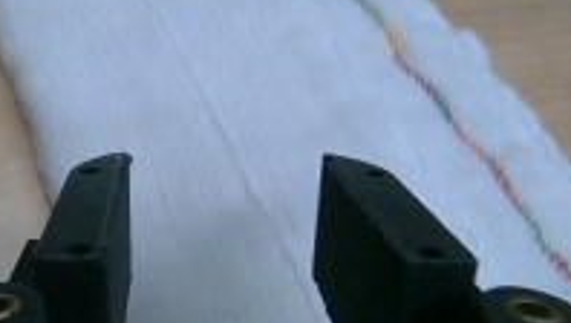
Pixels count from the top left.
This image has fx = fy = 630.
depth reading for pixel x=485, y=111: 0.201 m
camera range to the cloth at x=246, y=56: 0.180 m
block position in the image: Block not visible
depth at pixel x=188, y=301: 0.134 m
